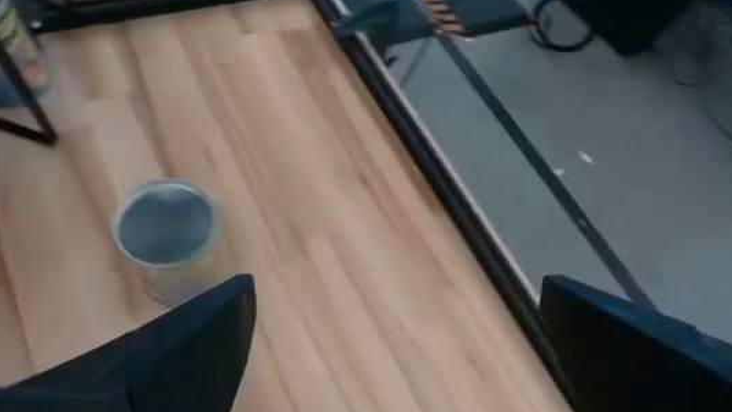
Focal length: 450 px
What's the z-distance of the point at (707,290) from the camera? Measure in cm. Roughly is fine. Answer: 171
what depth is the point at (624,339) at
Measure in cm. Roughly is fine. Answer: 8
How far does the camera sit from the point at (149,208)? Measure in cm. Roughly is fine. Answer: 31
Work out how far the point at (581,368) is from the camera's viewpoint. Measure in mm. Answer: 91
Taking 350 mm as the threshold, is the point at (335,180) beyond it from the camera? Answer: yep
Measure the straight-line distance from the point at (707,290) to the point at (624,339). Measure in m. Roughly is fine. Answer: 2.09
